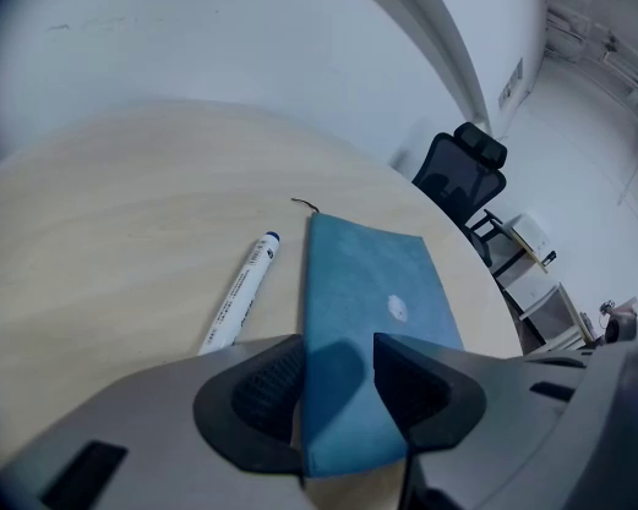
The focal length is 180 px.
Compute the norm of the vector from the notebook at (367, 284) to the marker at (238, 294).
Estimated: 103 millimetres.
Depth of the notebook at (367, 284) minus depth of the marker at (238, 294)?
Around 42 millimetres deeper.
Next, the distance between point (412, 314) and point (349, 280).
Around 65 millimetres.
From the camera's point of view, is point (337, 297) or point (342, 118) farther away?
Farther: point (342, 118)
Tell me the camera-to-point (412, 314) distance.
The depth is 148 millimetres.
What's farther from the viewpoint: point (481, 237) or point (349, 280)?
Point (481, 237), by depth.
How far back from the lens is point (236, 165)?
240 millimetres.
